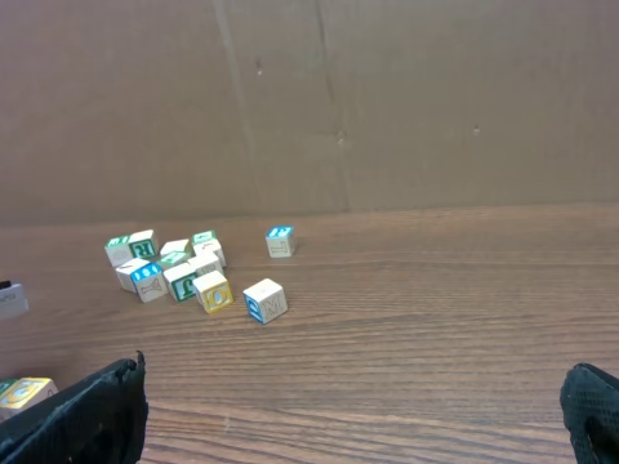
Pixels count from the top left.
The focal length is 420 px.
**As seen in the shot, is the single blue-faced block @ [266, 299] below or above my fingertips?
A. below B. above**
B

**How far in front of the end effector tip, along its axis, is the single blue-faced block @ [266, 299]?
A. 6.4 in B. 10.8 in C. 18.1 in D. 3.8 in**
B

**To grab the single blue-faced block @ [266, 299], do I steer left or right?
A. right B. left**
B

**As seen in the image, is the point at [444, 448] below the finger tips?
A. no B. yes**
B

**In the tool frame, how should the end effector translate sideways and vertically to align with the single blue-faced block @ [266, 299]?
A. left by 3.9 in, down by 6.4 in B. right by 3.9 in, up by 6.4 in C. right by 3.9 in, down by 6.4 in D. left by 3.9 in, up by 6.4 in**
A

